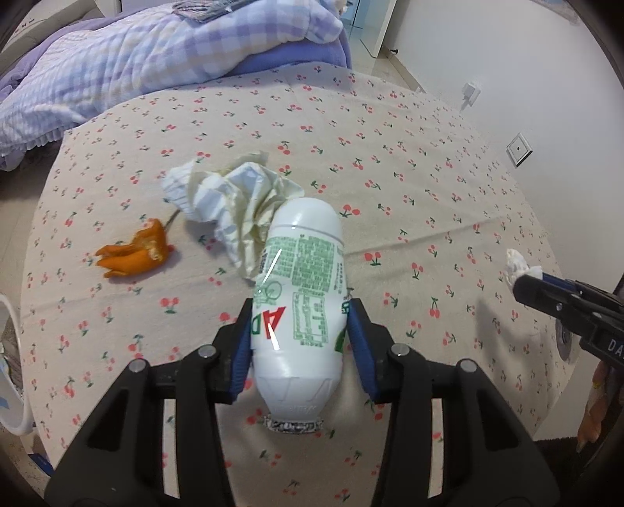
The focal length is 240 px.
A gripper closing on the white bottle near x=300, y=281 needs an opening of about 1.7 inches.
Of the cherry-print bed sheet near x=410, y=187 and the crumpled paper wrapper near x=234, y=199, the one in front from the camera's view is the crumpled paper wrapper.
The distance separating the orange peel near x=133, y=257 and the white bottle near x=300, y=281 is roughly 4.8 inches.
